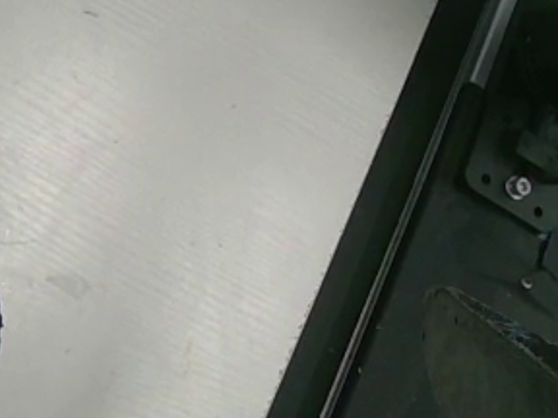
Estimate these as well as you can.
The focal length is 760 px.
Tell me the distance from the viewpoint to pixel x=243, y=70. 39.4 centimetres.
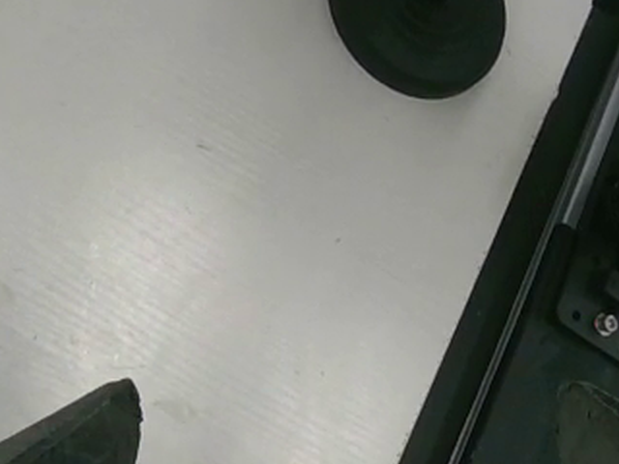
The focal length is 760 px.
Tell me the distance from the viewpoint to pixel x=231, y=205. 39.1 centimetres.
